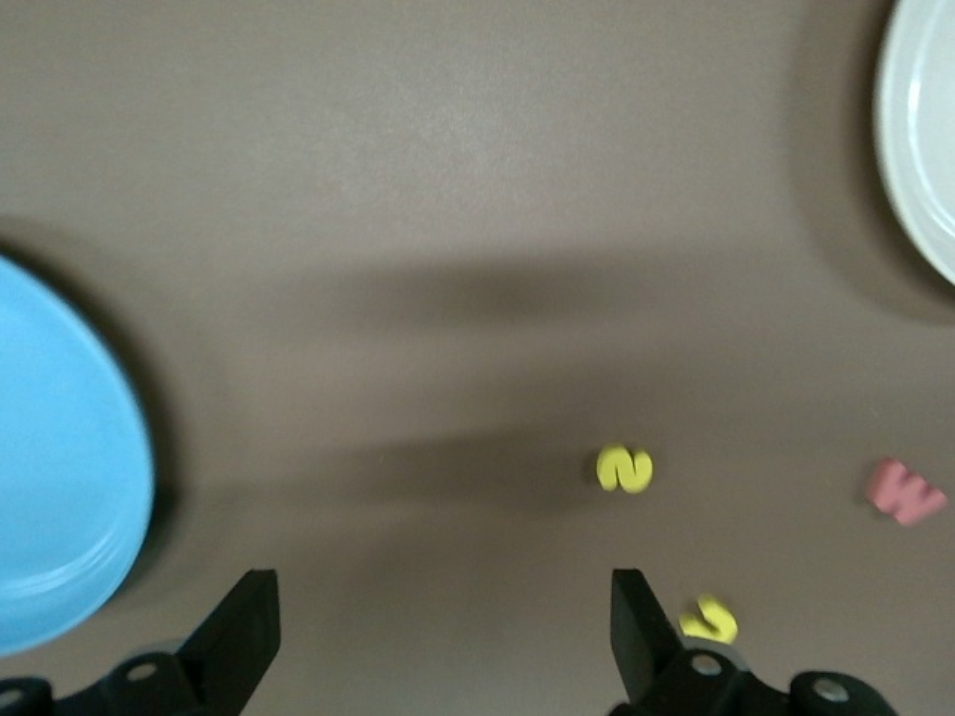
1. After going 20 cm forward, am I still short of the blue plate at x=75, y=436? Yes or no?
No.
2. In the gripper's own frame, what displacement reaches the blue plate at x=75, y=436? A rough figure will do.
7 in left, 1 in up, 4 in forward.
